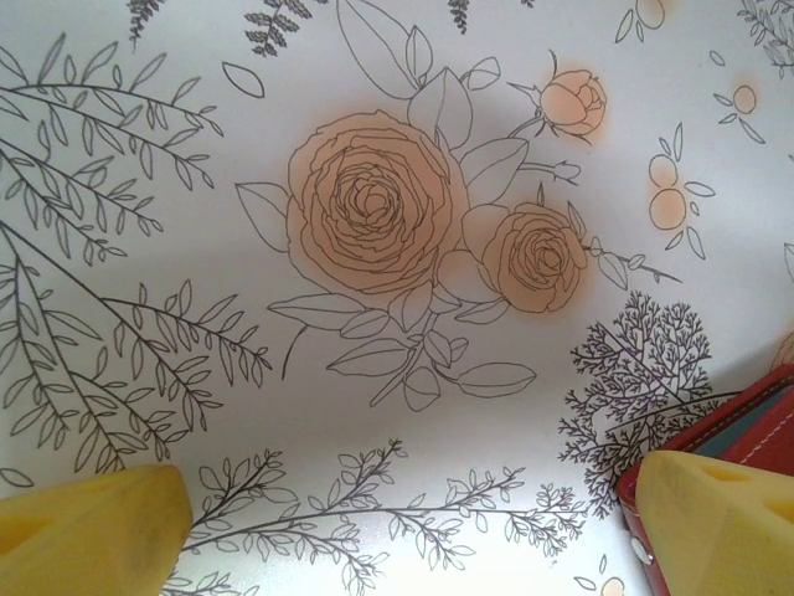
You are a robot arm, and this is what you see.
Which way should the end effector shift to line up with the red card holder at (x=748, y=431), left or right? Pretty sure it's right.
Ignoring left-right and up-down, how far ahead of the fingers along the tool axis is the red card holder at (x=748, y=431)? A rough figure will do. 3 centimetres or so.
